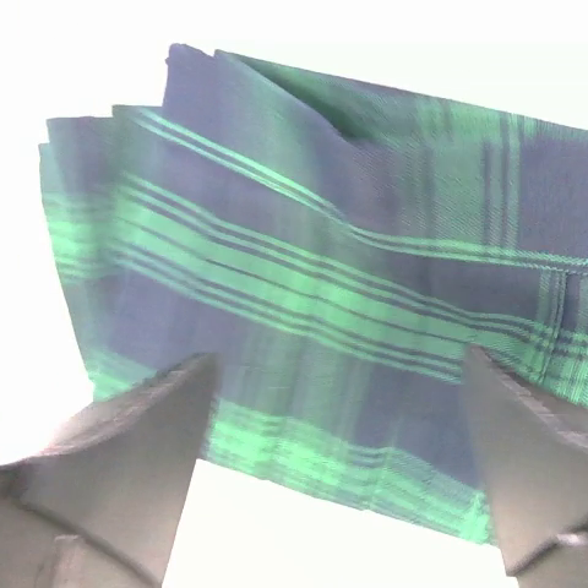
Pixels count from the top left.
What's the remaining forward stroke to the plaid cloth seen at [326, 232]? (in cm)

5.9 centimeters

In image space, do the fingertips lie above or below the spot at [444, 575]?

above

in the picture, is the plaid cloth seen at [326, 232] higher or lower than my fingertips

higher

